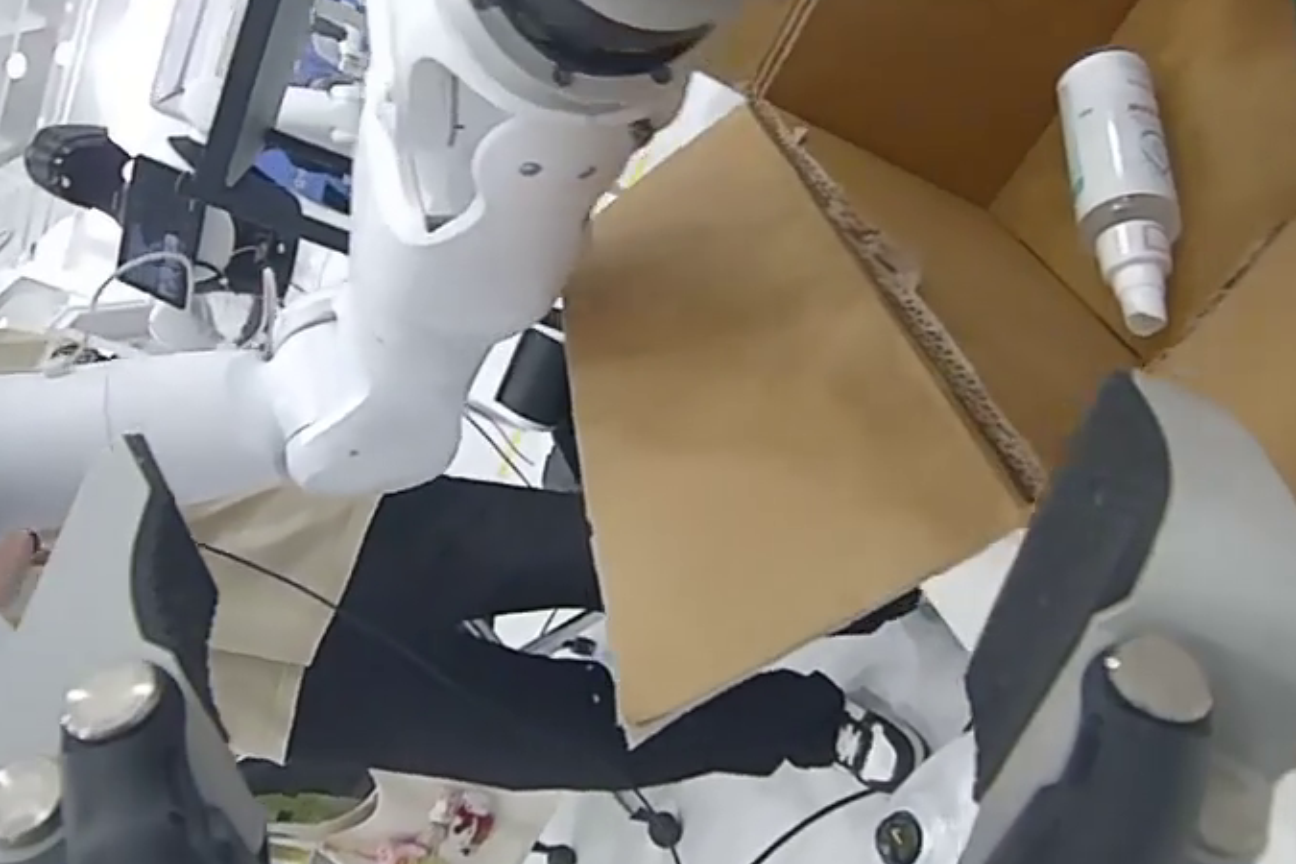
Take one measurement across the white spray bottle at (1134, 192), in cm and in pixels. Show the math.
True size ~ 4.2 cm
Endpoints: (1074, 206), (1175, 183)
Size in pixels = sqrt((1175 - 1074)**2 + (206 - 183)**2) = 104 px
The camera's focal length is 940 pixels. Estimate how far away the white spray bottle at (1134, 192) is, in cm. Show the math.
Distance = focal length * true size / size in pixels = 940 * 4.2 / 104 = 38.0 cm
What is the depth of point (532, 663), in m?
1.090
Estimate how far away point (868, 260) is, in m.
0.332
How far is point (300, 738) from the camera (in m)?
0.942
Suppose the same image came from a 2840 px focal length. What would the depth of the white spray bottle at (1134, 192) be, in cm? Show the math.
Distance = focal length * true size / size in pixels = 2840 * 4.2 / 104 = 114.7 cm
